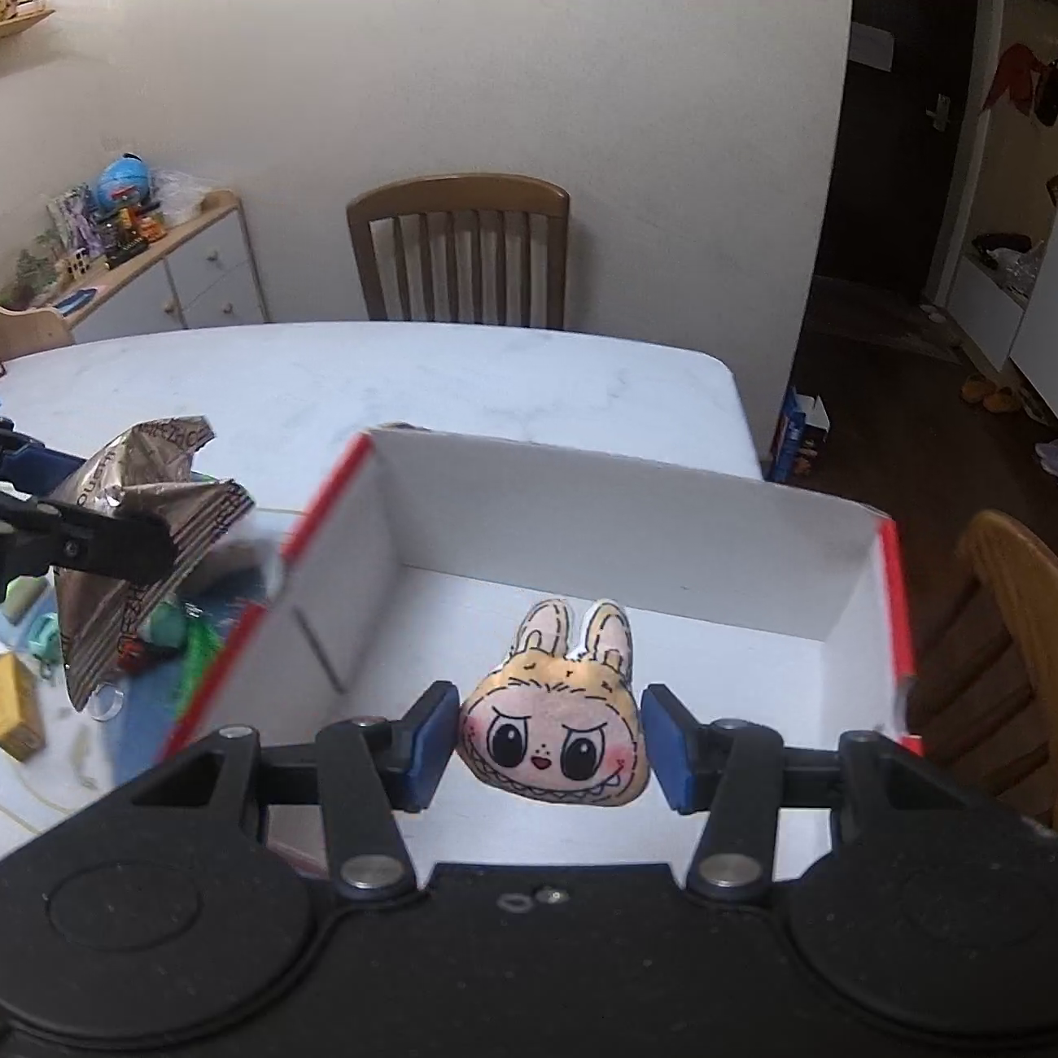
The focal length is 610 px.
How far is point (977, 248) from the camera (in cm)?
202.3
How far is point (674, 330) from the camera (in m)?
1.298
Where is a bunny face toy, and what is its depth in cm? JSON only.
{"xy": [550, 725], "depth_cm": 13.5}
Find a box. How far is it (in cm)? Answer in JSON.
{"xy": [762, 596], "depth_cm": 33.6}
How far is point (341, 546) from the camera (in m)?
0.305
